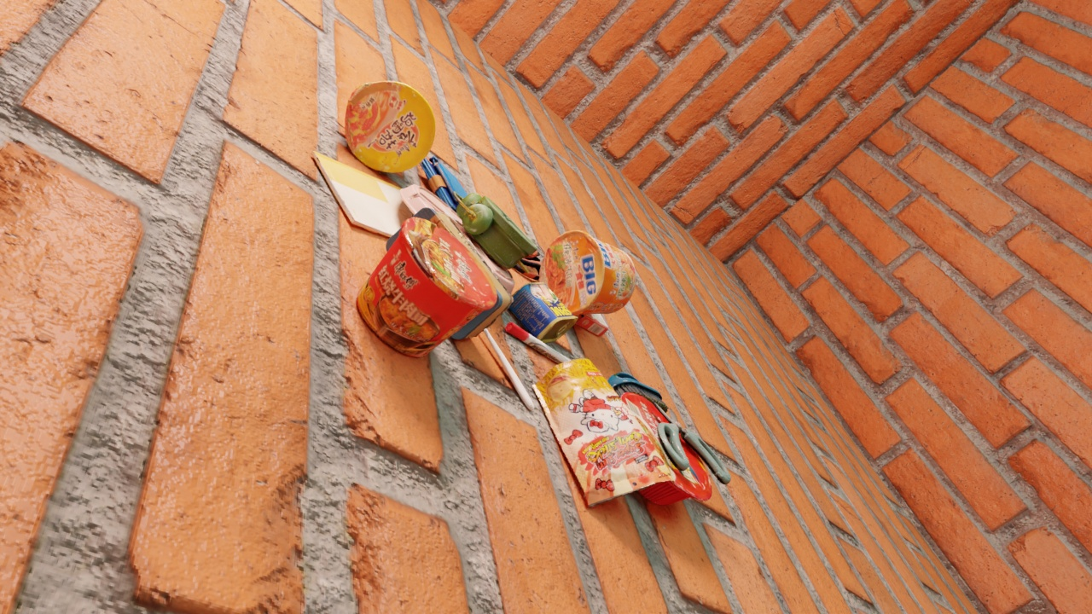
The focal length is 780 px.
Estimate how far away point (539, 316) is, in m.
1.213
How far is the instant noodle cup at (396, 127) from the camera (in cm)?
123.5
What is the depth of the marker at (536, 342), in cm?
119.0
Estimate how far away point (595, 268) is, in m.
1.328
